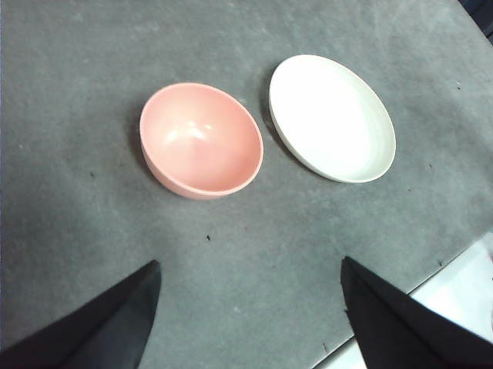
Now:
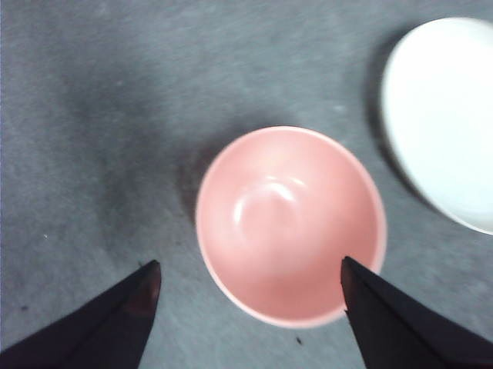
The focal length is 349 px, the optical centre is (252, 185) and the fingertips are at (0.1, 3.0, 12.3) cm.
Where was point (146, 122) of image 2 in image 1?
[104, 87]
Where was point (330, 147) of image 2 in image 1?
[232, 102]
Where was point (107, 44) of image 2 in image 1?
[79, 36]
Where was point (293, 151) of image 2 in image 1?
[207, 104]
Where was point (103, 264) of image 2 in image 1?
[63, 170]
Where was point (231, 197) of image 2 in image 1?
[163, 129]
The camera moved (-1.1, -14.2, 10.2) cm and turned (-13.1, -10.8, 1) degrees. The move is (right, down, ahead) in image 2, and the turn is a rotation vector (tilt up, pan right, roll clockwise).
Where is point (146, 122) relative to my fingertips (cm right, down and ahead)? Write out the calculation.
Same point in image 1: (104, 87)
Lens distortion: small
Corrected for the turn = (104, 87) rotated by (13.1, 10.8, -1) degrees = (165, 5)
Disparity in y = 5 - 122 = -117 px
Pixels from centre = 5 - 185 = -180 px
Depth = (focal length × move down - pixels from centre × move ahead) / disparity = (349 × (-14.2) - (-180) × 10.2) / (-117) = (-4955.8 - (-1836)) / (-117) = -3119.8 / (-117) = 26.7 cm
Right of the camera = (x - centre x) × depth / focal length = (146 - 252) × 26.7 / 349 = -8.1 cm
Down from the camera = (y - centre y) × depth / focal length = (122 - 185) × 26.7 / 349 = -4.8 cm
Offset = (right, down, depth) - fingertips = (-8.1, -4.8, 26.7) - (0.1, 3.0, 12.3) = (-8.2, -7.8, 14.4) cm
Between the fingers? no
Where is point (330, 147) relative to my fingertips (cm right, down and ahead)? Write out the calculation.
Same point in image 1: (232, 102)
Lens distortion: small
Corrected for the turn = (232, 102) rotated by (13.1, 10.8, -1) degrees = (297, 10)
Disparity in y = 10 - 147 = -137 px
Pixels from centre = 10 - 185 = -175 px
Depth = (focal length × move down - pixels from centre × move ahead) / disparity = (349 × (-14.2) - (-175) × 10.2) / (-137) = (-4955.8 - (-1785)) / (-137) = -3170.8 / (-137) = 23.1 cm
Right of the camera = (x - centre x) × depth / focal length = (330 - 252) × 23.1 / 349 = 5.2 cm
Down from the camera = (y - centre y) × depth / focal length = (147 - 185) × 23.1 / 349 = -2.5 cm
Offset = (right, down, depth) - fingertips = (5.2, -2.5, 23.1) - (0.1, 3.0, 12.3) = (5.1, -5.5, 10.8) cm
Between the fingers? no
